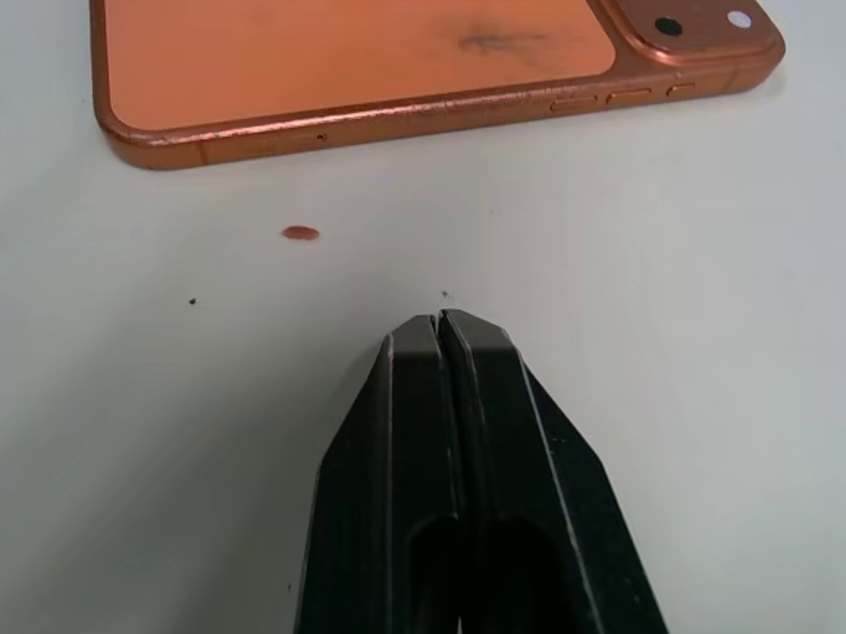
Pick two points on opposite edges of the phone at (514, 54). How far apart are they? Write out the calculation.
Physical size ≈ 15.9 cm
Edge pixels: (93, 54), (782, 54)
Size in pixels = 782 - 93 = 689 px
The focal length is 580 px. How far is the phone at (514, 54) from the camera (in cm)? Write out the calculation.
Depth = focal length * physical size / size in pixels = 580 * 15.9 / 689 = 13.4 cm
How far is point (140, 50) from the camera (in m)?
0.122
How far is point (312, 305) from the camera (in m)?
0.108
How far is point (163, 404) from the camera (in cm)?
9.7
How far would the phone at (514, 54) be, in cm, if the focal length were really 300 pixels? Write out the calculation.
Depth = focal length * physical size / size in pixels = 300 * 15.9 / 689 = 6.9 cm
